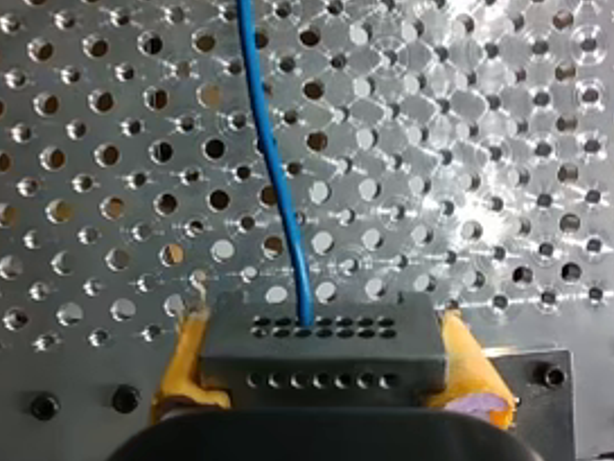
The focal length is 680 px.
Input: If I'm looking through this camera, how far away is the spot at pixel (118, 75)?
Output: 258 mm
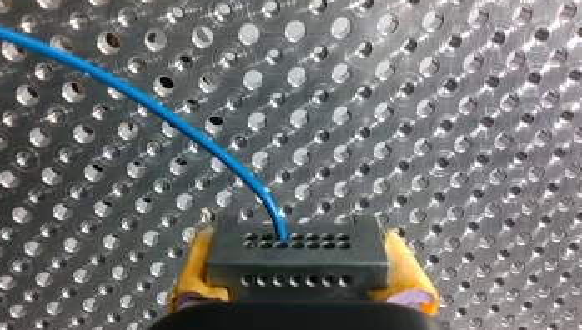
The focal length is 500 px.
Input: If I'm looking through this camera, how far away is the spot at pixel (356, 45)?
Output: 227 mm
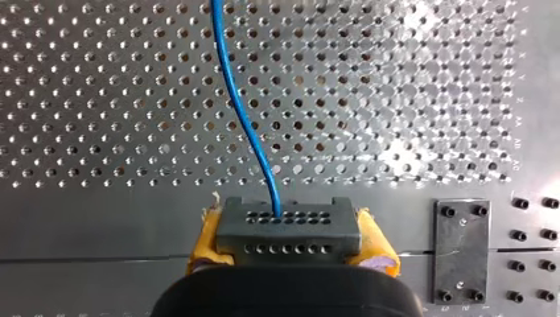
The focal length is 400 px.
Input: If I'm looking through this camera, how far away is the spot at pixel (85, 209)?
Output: 358 mm
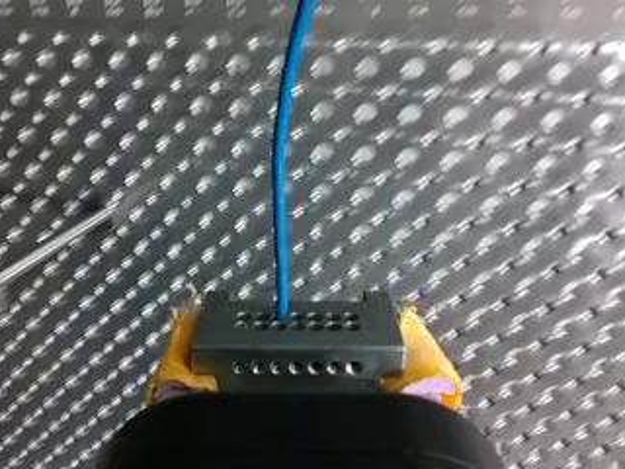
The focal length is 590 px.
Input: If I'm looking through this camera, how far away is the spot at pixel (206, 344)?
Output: 119 mm
